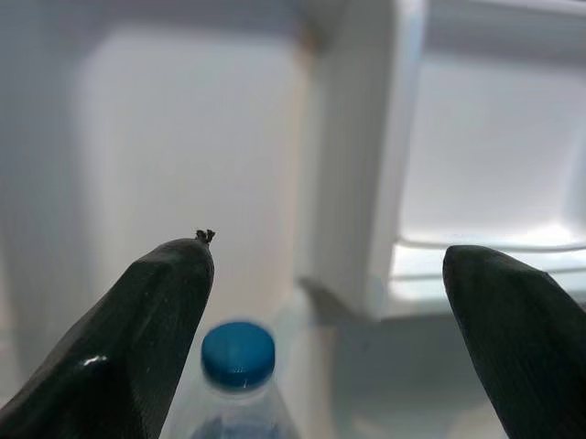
Input: Taking 0.37 meters as the threshold, is the spot at pixel <76, 189> beyond it from the camera?
Output: No.
Input: How far does the spot at pixel <109, 402> lie from the point of view of this shot in meters?
Output: ~0.058 meters.
Input: From the camera, how far is the spot at pixel <553, 315> in meters?
Output: ~0.064 meters.
Input: Depth reading at the spot at pixel <541, 320> in meters?
Output: ~0.064 meters.
